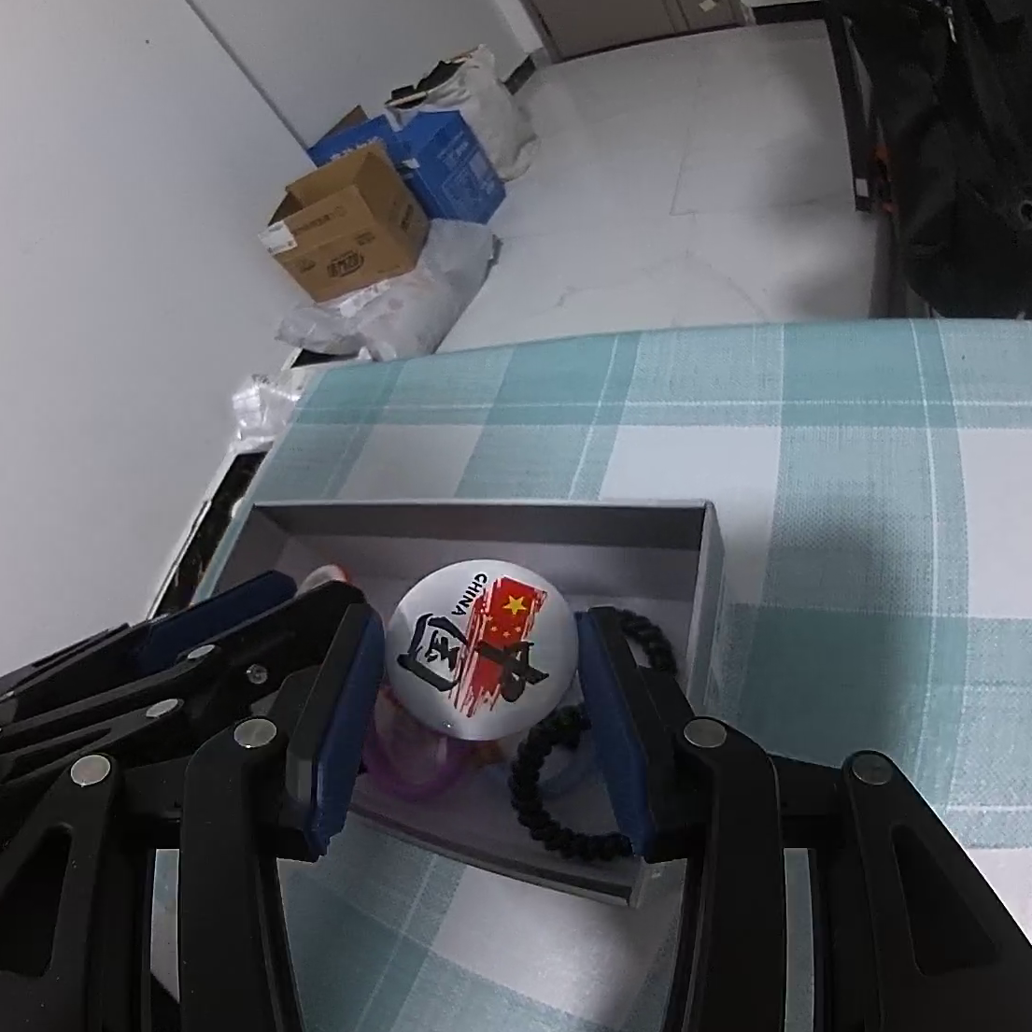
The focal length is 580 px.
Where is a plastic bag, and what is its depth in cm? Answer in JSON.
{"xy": [397, 318], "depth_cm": 101.1}
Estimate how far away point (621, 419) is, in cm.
24.4
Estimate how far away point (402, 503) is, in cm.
18.4
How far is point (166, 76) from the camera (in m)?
0.823
